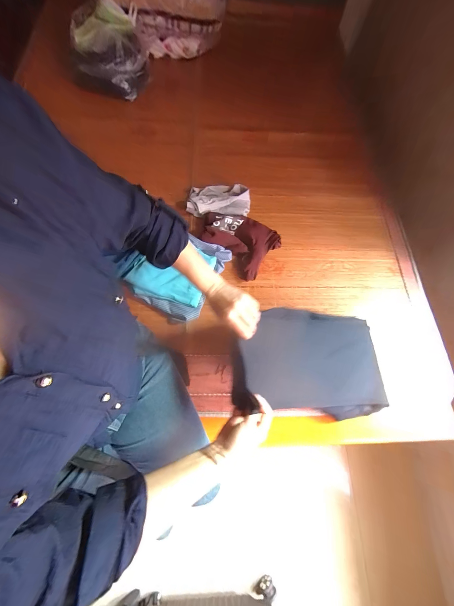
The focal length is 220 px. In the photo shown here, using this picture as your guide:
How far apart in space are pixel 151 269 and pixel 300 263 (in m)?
0.47

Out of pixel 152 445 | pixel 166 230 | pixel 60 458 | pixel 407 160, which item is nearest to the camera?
pixel 60 458

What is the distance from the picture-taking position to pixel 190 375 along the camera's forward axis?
23.64 inches

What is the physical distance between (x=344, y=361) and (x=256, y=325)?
0.930ft

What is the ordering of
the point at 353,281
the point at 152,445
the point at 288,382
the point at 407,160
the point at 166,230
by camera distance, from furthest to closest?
the point at 407,160 → the point at 353,281 → the point at 288,382 → the point at 152,445 → the point at 166,230

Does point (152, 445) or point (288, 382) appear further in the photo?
point (288, 382)

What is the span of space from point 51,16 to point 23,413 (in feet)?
6.36

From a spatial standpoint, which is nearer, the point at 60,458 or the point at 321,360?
the point at 60,458

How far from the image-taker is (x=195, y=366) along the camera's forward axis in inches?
24.02

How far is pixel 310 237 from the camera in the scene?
761 mm

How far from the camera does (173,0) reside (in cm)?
81.3

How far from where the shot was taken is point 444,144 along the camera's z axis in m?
0.91

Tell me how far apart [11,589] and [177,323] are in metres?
0.49

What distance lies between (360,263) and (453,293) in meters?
0.40

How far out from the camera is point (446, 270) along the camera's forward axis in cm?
81.6

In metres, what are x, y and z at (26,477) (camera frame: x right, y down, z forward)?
(-0.169, 0.147, 0.188)

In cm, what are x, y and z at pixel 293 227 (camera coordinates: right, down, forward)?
(23.0, -26.2, 77.7)

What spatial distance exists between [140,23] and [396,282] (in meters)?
1.37

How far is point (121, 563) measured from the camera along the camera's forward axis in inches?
10.06

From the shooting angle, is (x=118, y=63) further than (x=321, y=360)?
Yes

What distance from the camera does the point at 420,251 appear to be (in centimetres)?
88.6

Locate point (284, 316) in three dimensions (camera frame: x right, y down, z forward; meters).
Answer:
(0.142, 0.033, 0.554)

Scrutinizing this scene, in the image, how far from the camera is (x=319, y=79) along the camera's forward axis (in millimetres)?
935
